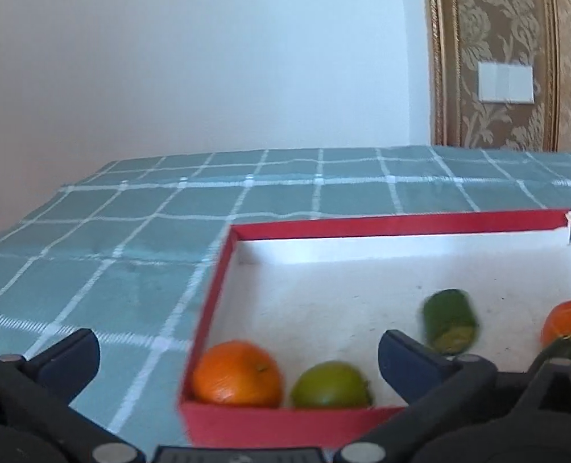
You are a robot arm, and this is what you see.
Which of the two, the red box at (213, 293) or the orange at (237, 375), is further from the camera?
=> The red box is more distant.
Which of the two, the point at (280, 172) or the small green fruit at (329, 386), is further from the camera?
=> The point at (280, 172) is more distant.
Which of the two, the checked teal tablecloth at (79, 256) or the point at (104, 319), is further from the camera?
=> The checked teal tablecloth at (79, 256) is more distant.
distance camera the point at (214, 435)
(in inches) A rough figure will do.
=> Looks like 7 in.
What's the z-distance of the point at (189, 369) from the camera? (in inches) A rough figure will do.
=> Its depth is about 7 in.
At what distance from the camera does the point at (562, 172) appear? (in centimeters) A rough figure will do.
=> That's 52 cm.
